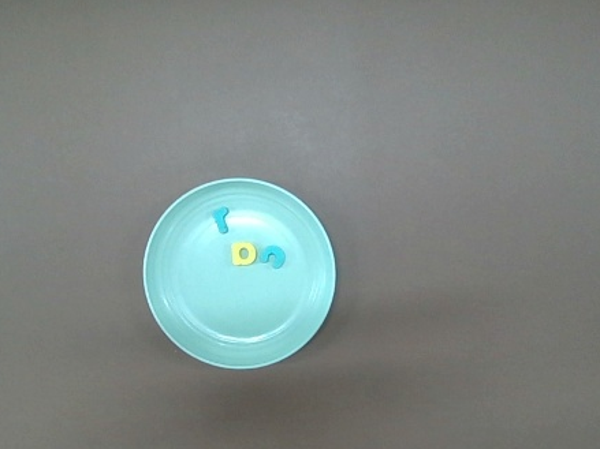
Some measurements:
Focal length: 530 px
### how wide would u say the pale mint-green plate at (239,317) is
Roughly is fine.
Close to 20 cm.

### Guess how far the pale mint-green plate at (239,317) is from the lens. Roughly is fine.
It's about 57 cm away.

